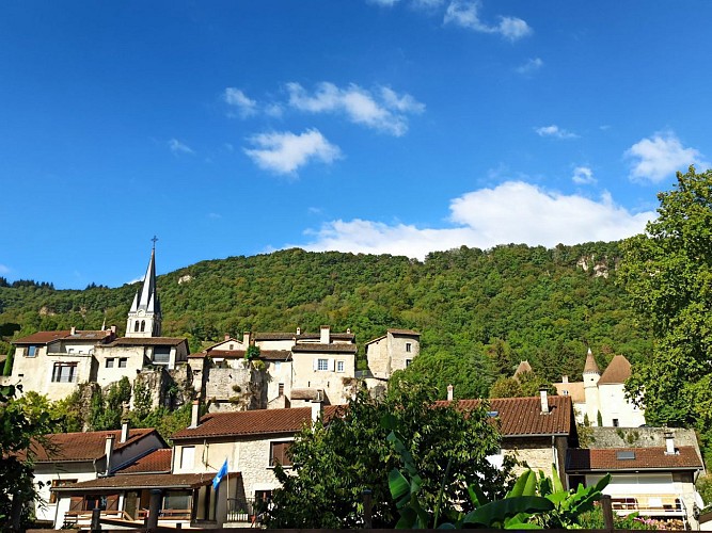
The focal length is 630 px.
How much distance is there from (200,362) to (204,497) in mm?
34028

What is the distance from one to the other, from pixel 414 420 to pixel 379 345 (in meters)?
60.3

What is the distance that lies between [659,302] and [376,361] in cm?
5306

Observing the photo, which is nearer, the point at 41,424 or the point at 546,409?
the point at 41,424

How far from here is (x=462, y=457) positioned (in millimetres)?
15773

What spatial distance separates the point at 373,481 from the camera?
1484 cm

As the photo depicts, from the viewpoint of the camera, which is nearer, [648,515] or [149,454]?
[648,515]

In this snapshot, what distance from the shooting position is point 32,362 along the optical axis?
62719 mm

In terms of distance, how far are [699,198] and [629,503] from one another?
14.0 m

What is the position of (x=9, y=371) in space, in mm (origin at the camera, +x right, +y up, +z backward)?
(-35099, -10638, -64188)

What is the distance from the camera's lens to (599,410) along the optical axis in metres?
73.0

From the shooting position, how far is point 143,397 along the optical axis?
5822cm

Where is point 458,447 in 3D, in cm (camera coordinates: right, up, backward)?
(262, -463, -1622)

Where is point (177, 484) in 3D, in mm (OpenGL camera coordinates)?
(-8434, -10328, -30016)

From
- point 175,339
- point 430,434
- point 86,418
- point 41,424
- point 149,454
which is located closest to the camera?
point 41,424

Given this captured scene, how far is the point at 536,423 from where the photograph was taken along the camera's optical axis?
2908 cm

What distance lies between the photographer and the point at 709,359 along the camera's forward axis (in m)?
24.0

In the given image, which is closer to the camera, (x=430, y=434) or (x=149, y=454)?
(x=430, y=434)

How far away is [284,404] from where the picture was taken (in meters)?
60.8

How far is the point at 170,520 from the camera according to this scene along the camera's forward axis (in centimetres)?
2972

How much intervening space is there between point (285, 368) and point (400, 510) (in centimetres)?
6065

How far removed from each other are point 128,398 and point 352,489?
49.4 m

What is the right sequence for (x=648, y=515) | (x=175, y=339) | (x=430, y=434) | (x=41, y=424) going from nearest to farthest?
1. (x=41, y=424)
2. (x=430, y=434)
3. (x=648, y=515)
4. (x=175, y=339)
